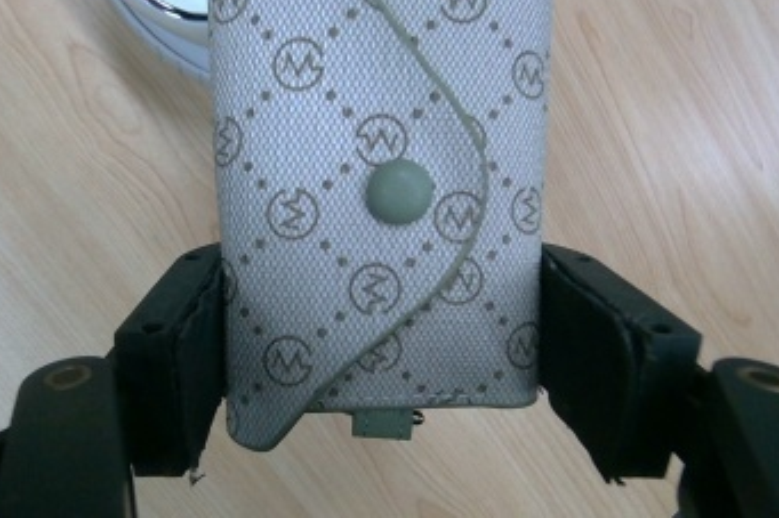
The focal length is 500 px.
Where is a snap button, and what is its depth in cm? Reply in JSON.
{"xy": [382, 185], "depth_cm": 8.0}
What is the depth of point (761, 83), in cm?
29.3
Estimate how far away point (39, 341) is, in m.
0.214
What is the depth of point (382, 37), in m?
0.078
